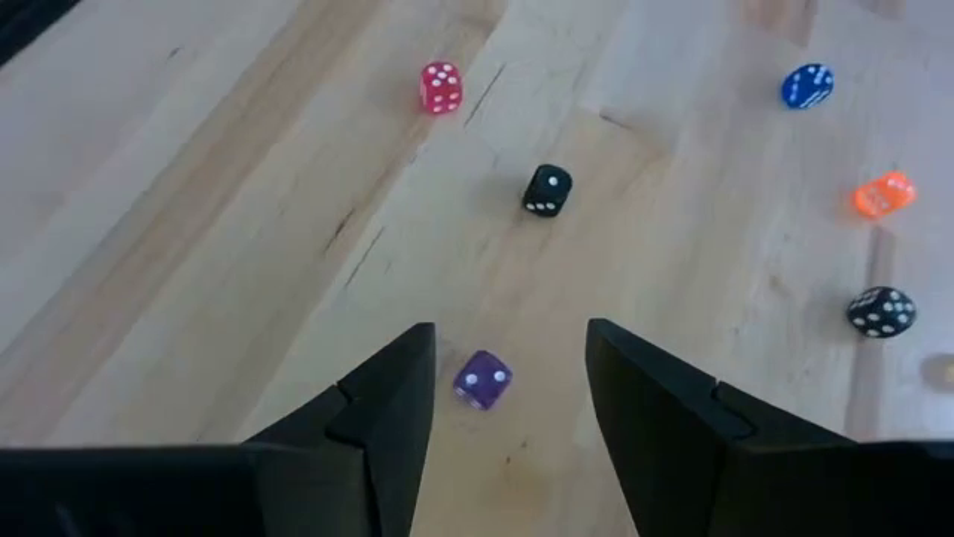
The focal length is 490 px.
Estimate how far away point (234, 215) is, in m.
0.162
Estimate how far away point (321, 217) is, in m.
0.166
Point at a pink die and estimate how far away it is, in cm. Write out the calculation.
Position in the image: (438, 87)
Edge pixels: (421, 88), (462, 88)
Span in pixels = 462 - 421 = 41 px
True span: about 1.5 cm
Distance = focal length * true span / span in pixels = 490 * 1.5 / 41 = 17.9 cm
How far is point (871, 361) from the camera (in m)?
0.175
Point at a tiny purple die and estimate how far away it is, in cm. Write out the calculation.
Position in the image: (480, 378)
Edge pixels: (467, 400), (498, 359)
Span in pixels = sqrt((498 - 467)^2 + (400 - 359)^2) = 51 px
True span: about 1.5 cm
Distance = focal length * true span / span in pixels = 490 * 1.5 / 51 = 14.4 cm
